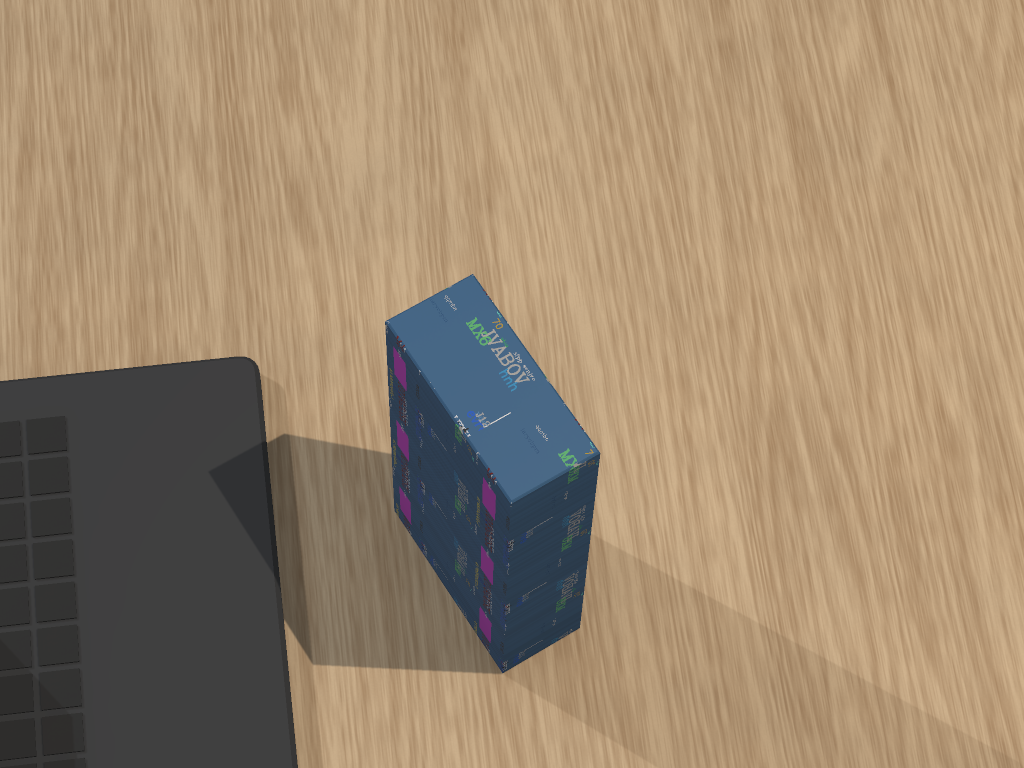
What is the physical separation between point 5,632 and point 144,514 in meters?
0.075

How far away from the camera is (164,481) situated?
3.616 ft

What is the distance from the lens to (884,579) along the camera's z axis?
1.102 meters

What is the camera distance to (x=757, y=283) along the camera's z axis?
1.164 metres

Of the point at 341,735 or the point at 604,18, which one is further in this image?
the point at 604,18

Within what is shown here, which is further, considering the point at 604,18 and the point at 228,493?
the point at 604,18

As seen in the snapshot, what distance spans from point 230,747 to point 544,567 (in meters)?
0.153

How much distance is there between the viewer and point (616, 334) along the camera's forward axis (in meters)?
1.151

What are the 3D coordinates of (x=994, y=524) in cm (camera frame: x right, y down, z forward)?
(20.4, 5.9, 111.4)

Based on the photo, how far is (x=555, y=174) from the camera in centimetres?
118.7

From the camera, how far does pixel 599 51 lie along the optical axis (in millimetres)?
1217

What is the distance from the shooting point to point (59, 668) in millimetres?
1064

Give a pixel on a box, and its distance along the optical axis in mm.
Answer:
[489, 471], 932 mm

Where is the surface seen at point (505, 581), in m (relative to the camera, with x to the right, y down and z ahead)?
(-0.002, 0.074, 0.993)

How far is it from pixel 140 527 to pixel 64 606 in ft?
0.150

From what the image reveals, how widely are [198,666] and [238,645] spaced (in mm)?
18

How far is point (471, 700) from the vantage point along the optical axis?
1.074 meters
